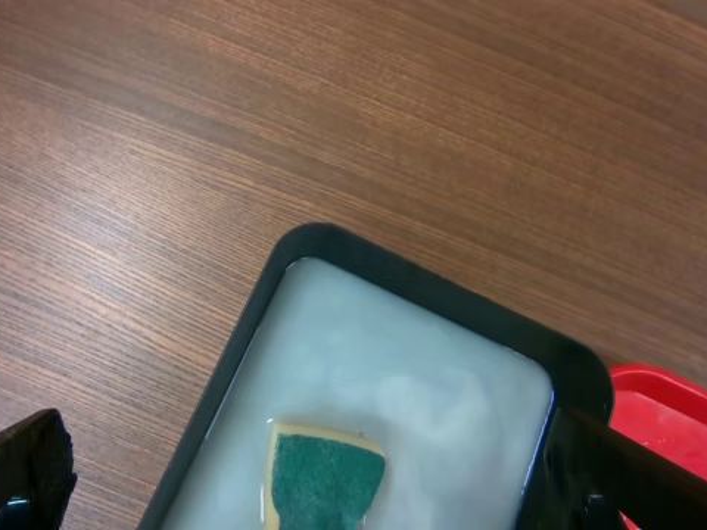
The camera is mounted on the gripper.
For the spot at (430,380) and the spot at (40,445), which is farther from the camera?
the spot at (430,380)

Of the spot at (230,346) and the spot at (43,482), which is a longer way from the camera?
the spot at (230,346)

Camera distance of the spot at (170,22)?
30.1 centimetres

Find the depth of the spot at (576,189).
32.7 centimetres

